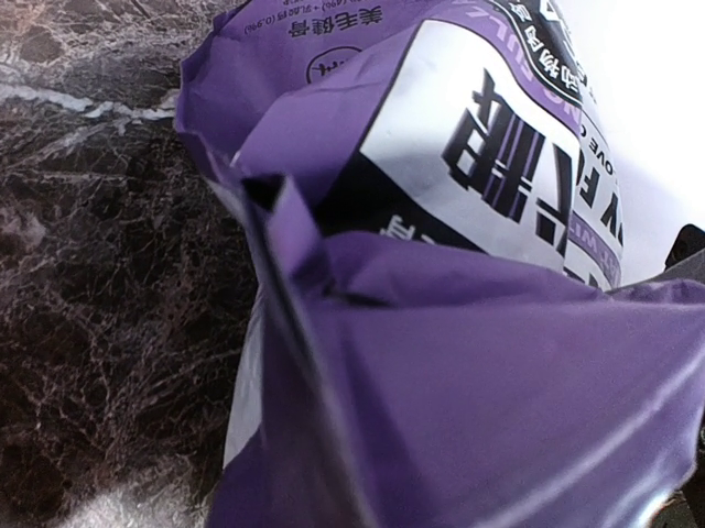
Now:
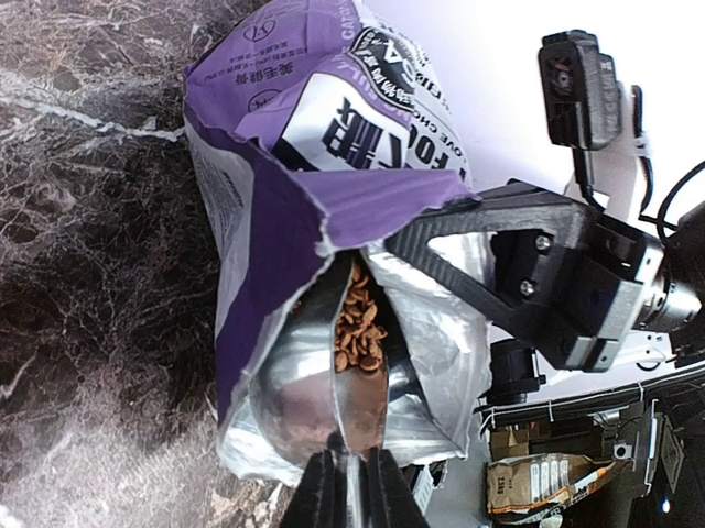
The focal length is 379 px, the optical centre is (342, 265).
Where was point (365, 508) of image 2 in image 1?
moved
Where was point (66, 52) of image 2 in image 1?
[45, 6]
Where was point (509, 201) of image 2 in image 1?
moved
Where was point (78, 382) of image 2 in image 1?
[64, 488]
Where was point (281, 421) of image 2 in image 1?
out of view
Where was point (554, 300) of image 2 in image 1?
out of view
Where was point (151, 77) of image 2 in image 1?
[177, 33]
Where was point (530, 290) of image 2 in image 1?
out of view
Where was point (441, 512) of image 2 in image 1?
out of view
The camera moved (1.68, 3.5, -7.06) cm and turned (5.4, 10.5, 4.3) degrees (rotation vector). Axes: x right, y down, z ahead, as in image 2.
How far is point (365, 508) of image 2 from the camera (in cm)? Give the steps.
Match in image 1: it moved, so can't triangulate
Depth ≈ 7.3 cm
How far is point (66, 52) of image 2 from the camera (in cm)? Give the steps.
Match in image 1: (45, 6)
Lens distortion: too large to triangulate
Depth ≈ 14.3 cm
